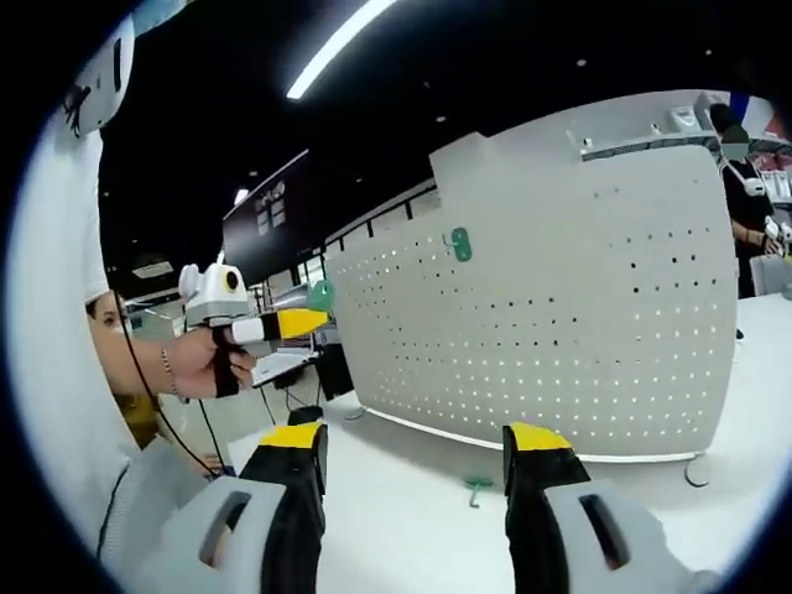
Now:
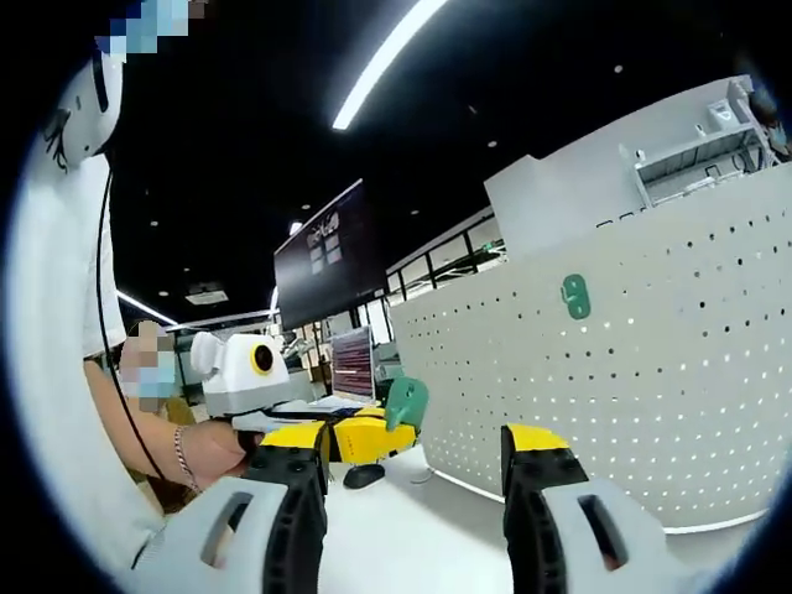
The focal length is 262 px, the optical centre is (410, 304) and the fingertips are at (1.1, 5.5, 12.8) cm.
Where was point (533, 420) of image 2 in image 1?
[453, 364]
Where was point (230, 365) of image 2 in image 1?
[210, 281]
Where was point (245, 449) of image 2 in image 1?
[217, 344]
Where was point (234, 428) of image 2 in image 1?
[210, 327]
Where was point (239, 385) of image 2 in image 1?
[216, 296]
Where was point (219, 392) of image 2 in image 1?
[200, 304]
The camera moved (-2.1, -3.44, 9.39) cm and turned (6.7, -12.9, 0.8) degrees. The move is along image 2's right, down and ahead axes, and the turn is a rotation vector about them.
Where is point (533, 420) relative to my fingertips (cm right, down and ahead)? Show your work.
In image 1: (453, 364)
Lens distortion: too large to triangulate
Depth ~ 27.9 cm
Right of the camera ~ 15.4 cm
Down from the camera ~ 14.5 cm
From the fingertips = (right, down, depth) - fingertips = (15.4, 14.5, 27.9) - (1.1, 5.5, 12.8) = (14.3, 9.0, 15.1) cm
Would the fingertips close on that exact spot? no
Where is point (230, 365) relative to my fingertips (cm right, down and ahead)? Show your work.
In image 1: (210, 281)
Lens distortion: too large to triangulate
Depth ~ 15.6 cm
Right of the camera ~ -13.2 cm
Down from the camera ~ 4.5 cm
From the fingertips = (right, down, depth) - fingertips = (-13.2, 4.5, 15.6) - (1.1, 5.5, 12.8) = (-14.3, -1.0, 2.8) cm
Would the fingertips close on that exact spot? no
